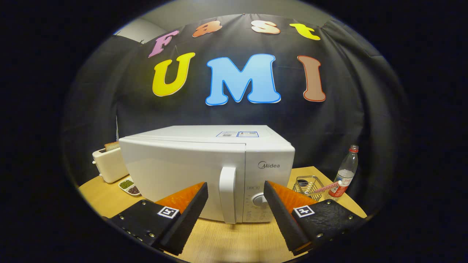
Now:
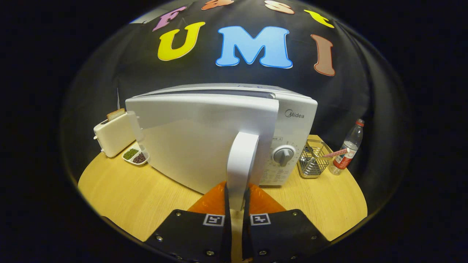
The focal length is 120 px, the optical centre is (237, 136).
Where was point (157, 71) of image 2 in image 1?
[153, 105]
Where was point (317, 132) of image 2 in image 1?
[312, 162]
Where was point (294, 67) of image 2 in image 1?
[283, 99]
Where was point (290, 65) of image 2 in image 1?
[278, 99]
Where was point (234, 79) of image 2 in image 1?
[224, 118]
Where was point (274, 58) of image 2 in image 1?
[261, 93]
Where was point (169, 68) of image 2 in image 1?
[163, 104]
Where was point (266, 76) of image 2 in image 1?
[255, 113]
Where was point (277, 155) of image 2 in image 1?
[256, 200]
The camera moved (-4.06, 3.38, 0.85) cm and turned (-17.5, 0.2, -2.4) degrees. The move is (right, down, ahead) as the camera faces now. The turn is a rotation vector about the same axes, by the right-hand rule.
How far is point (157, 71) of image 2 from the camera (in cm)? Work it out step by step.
In image 1: (153, 105)
Lens distortion: too large to triangulate
Depth ≈ 46.7 cm
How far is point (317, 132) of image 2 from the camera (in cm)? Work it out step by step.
In image 1: (312, 162)
Lens distortion: too large to triangulate
Depth ≈ 53.8 cm
